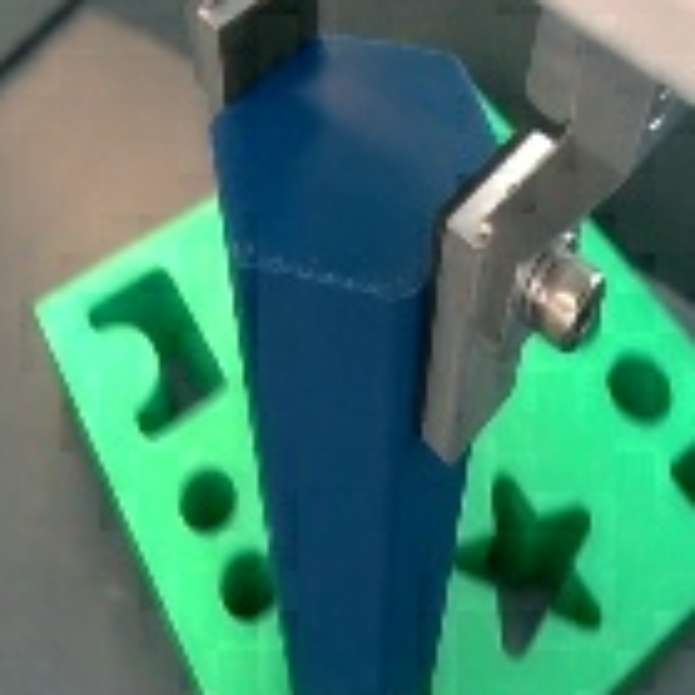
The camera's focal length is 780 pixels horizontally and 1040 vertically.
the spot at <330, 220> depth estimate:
0.125 m
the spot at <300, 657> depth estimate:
0.196 m
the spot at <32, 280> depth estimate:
0.403 m
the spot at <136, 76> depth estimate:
0.480 m
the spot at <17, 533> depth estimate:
0.336 m
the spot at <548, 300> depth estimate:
0.110 m
